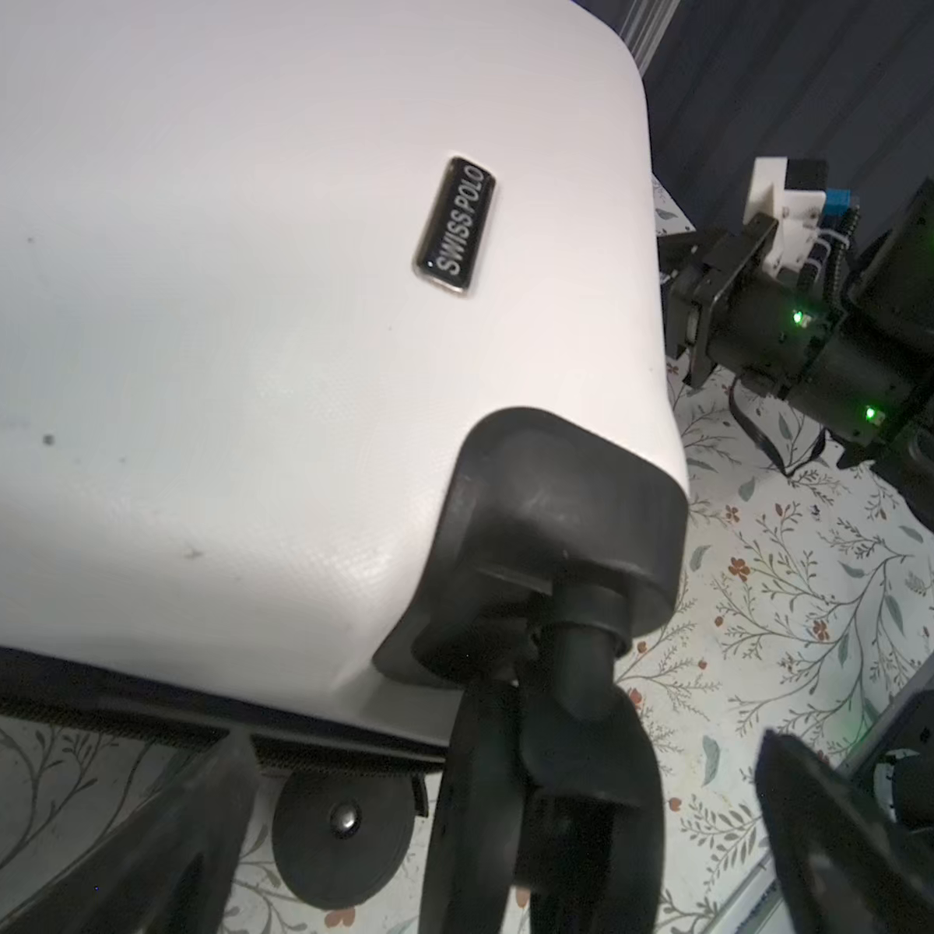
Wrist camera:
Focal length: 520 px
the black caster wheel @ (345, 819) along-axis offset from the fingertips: 0.08 meters
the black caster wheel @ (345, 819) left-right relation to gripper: Left
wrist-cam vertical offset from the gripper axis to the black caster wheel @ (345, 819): Down: 0.15 meters
